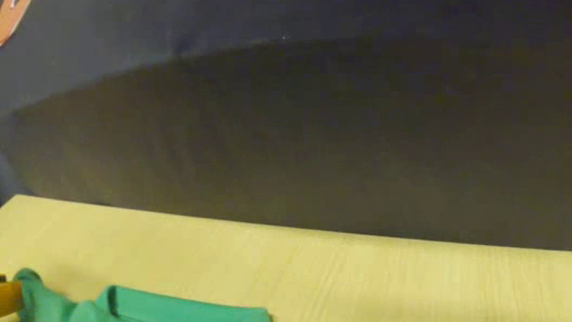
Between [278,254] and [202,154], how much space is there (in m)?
0.11

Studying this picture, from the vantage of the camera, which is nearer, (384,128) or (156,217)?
(384,128)

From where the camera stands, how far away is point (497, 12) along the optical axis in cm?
13.8

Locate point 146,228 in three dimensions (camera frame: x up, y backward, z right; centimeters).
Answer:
(-7.2, -35.1, -15.5)

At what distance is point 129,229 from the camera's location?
35.6 cm

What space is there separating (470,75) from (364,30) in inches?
2.52

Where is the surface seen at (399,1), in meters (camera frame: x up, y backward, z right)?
(0.097, -0.158, 0.050)

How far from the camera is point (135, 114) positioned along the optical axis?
0.28m

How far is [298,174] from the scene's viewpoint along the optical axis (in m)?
0.26

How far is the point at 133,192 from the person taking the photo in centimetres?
36.4

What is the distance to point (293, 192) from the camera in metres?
0.28

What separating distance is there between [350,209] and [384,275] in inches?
2.56

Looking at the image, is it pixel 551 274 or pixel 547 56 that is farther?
pixel 551 274

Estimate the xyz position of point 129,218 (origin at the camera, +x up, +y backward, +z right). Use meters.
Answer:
(-0.063, -0.377, -0.189)

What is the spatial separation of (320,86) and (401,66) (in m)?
0.05

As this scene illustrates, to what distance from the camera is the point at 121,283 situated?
273mm

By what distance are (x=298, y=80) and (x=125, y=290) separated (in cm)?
23.2

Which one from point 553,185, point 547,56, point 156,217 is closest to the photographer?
point 547,56

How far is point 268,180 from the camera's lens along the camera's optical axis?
0.28 m

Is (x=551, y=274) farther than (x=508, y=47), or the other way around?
(x=551, y=274)

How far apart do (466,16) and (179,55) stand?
183 millimetres

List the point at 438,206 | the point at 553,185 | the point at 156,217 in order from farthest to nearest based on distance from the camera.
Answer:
the point at 156,217 → the point at 438,206 → the point at 553,185

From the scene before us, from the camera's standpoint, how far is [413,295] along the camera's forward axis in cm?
20.8
